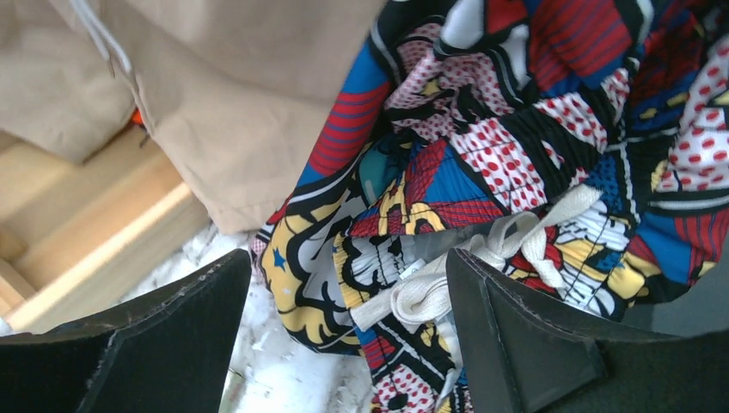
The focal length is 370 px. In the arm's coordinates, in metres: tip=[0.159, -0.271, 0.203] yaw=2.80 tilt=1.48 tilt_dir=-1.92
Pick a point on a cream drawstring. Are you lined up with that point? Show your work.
Cream drawstring: pixel (416, 300)
Where the gripper would land if lowered vertically: (341, 365)
Gap right in the image ~ 0.039 m
Gap up in the image ~ 0.007 m
Image right, in the arm's axes = (cos(yaw), sin(yaw)) = (cos(2.80), sin(2.80)) = (-0.942, 0.335)
Image up, in the arm's axes = (-sin(yaw), cos(yaw)) = (-0.335, -0.942)
Move = gap right * image right + gap up * image up = 0.039 * (-0.942, 0.335) + 0.007 * (-0.335, -0.942) = (-0.039, 0.006) m
New position = tip + move = (0.159, -0.271) + (-0.039, 0.006) = (0.120, -0.265) m
Distance to move = sqrt((-0.039)**2 + 0.006**2) = 0.039 m
Lined up (within 0.02 m)? 0.039 >= 0.02, so no
